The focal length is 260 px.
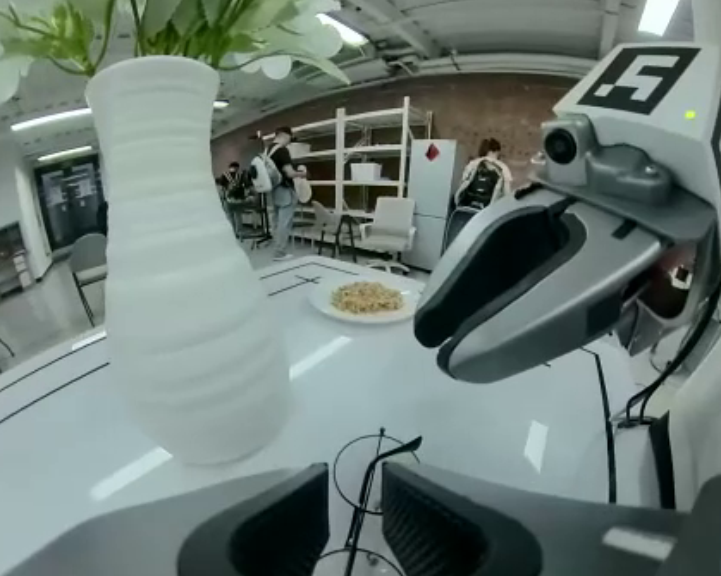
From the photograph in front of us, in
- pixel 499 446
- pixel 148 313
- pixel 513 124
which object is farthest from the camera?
pixel 513 124

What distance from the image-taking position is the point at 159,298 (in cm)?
8.6

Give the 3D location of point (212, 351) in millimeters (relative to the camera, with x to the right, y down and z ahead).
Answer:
(-63, 25, 97)

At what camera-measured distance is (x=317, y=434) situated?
15.5 cm

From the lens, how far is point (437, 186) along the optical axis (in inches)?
113.31

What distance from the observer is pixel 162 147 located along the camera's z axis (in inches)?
3.17

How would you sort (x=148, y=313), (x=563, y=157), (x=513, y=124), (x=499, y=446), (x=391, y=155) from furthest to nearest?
(x=391, y=155)
(x=513, y=124)
(x=499, y=446)
(x=563, y=157)
(x=148, y=313)

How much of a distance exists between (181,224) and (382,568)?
0.18 meters

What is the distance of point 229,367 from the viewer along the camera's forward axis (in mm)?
103

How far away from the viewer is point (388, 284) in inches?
15.71

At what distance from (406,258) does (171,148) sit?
327.0 cm

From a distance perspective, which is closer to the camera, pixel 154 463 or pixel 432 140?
pixel 154 463

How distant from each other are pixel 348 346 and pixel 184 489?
0.19 meters

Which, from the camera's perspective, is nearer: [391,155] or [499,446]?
[499,446]

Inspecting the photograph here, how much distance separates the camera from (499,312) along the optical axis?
0.310 ft

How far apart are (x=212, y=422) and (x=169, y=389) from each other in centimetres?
2.6

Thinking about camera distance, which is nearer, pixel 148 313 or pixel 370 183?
pixel 148 313

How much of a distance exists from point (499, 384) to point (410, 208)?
2966 millimetres

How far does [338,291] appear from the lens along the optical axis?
0.36 m

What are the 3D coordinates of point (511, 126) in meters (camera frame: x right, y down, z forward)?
(1.793, -2.009, 2.728)

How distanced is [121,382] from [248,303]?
0.255 ft

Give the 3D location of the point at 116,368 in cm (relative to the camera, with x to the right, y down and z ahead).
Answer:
(-11.7, 3.3, 9.0)

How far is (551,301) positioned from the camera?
3.29 inches
